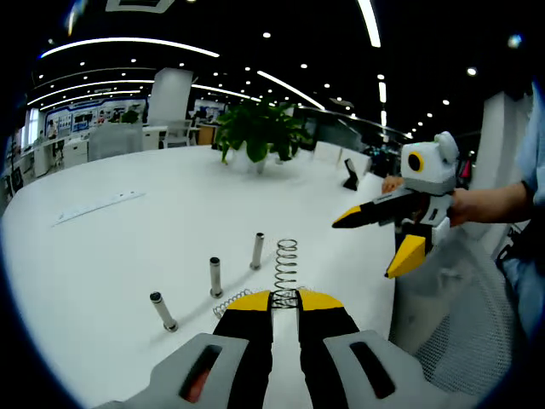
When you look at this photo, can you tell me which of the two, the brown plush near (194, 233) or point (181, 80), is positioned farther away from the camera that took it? no brown plush visible
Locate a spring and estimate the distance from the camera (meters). (287, 261), 0.29 m
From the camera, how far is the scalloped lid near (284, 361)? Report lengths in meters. scalloped lid not visible
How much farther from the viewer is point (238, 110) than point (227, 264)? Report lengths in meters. 0.35 m
